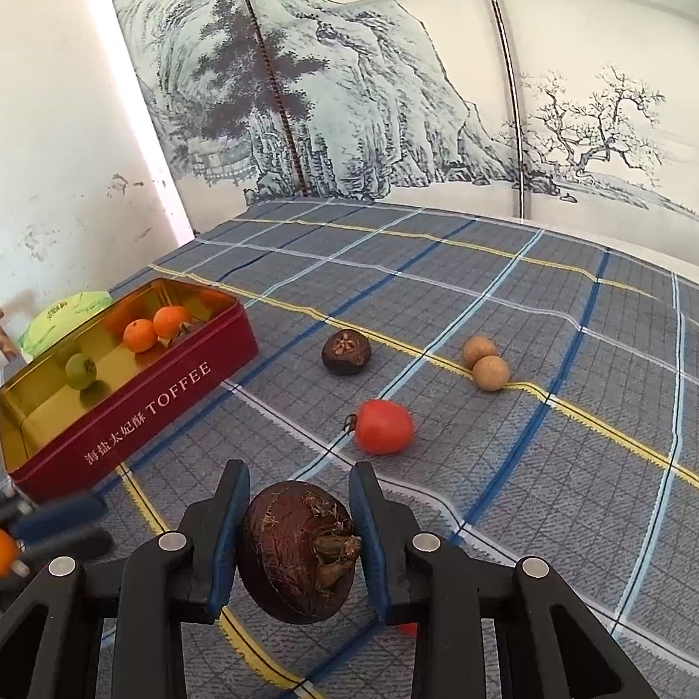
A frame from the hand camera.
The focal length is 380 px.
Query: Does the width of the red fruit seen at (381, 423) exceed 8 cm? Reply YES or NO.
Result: NO.
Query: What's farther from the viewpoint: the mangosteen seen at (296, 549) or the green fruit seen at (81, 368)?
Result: The green fruit.
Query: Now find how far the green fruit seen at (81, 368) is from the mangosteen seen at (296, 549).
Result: 33.3 cm.
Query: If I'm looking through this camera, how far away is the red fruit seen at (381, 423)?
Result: 20.4 cm.
